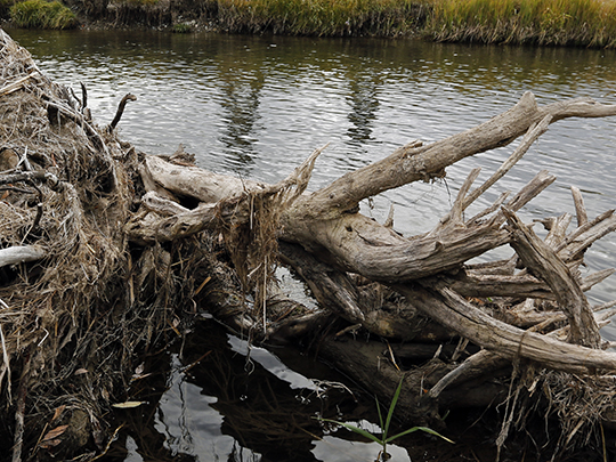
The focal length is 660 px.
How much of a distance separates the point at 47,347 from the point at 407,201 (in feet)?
21.5

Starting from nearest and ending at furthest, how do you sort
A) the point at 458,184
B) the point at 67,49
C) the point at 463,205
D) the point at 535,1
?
the point at 463,205
the point at 458,184
the point at 67,49
the point at 535,1

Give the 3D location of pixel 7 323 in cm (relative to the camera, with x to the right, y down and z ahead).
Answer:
(-156, 48, 324)

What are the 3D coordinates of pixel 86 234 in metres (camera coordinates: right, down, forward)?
(-1.43, 0.02, 4.09)

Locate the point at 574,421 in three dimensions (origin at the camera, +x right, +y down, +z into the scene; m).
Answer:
(1.64, 1.20, 4.61)

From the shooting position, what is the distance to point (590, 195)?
10082 mm

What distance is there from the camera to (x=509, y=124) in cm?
416

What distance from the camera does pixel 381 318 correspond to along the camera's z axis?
498 cm

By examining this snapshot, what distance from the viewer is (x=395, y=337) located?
16.6 ft

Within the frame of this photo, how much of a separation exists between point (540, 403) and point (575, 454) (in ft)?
1.31

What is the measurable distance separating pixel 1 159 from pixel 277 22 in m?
20.7

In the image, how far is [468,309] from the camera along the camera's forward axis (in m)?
4.35

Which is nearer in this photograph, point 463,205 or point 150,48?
point 463,205

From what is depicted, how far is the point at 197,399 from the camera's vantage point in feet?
16.2

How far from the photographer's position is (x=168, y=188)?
20.0ft

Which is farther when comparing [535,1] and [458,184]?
[535,1]

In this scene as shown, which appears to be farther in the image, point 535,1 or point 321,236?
point 535,1

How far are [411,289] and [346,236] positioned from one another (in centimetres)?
57

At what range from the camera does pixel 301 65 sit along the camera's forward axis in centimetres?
1873

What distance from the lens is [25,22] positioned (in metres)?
22.3

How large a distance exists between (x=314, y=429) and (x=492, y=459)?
1.17m

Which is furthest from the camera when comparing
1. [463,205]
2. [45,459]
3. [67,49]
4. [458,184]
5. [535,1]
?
[535,1]

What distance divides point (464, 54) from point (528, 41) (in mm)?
3394
